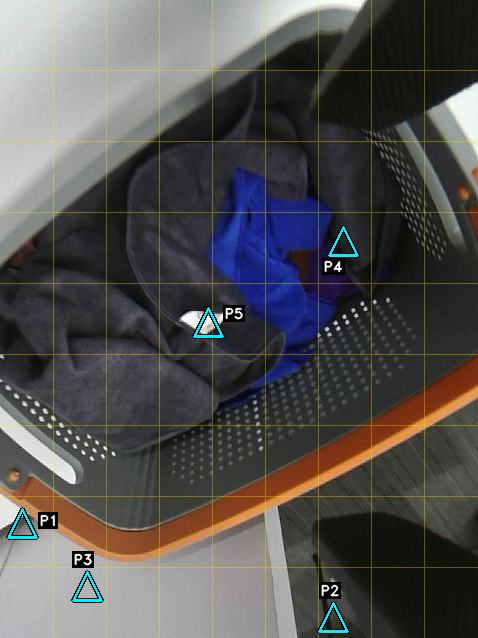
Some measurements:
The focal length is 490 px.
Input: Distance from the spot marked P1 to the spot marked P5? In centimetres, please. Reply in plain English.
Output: From the spot marked P5 to the spot marked P1 it is 49.7 cm.
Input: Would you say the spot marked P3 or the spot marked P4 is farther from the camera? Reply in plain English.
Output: Between the spot marked P3 and the spot marked P4, the more distant from the lens is the spot marked P3.
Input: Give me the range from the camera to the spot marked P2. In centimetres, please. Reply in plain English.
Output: The depth at the spot marked P2 is 246.2 cm.
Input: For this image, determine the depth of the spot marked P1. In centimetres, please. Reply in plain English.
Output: From the viewpoint of this photo, the spot marked P1 is 68.6 cm away.
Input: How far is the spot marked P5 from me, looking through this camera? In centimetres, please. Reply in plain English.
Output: Judging by eye, the spot marked P5 is 37.1 cm from the camera.
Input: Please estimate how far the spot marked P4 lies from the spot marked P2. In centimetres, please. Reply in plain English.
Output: The vector from the spot marked P4 to the spot marked P2 has a length of 260.7 cm.
